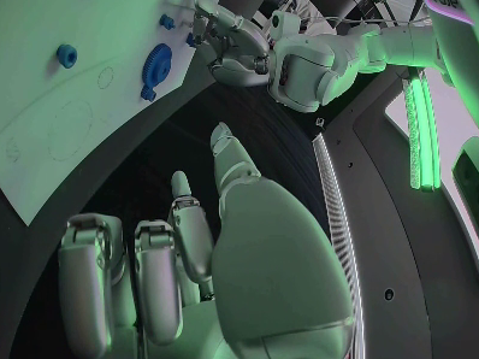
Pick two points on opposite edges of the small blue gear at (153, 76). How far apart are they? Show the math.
Real size ≈ 7.9 cm
Edges: (146, 99), (164, 45)
Apparent size = √((164 − 146)² + (99 − 45)²) = 57 px
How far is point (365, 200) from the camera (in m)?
1.392
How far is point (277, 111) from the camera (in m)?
2.017
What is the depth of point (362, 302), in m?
0.999
